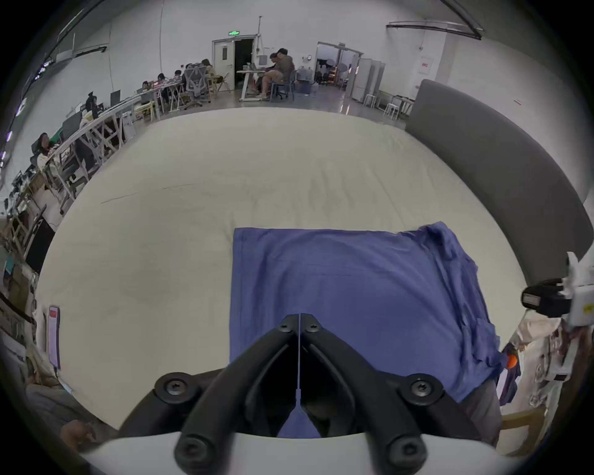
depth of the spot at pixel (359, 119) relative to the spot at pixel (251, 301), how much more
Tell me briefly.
76.3 centimeters behind.
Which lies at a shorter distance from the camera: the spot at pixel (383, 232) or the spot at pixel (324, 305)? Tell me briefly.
The spot at pixel (324, 305) is closer.
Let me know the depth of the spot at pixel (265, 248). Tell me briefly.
Estimated at 30.0 centimeters.
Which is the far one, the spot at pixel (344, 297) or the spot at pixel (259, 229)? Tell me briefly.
My answer is the spot at pixel (259, 229).
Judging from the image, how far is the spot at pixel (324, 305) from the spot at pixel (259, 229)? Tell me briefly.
Just about 17.8 centimeters.
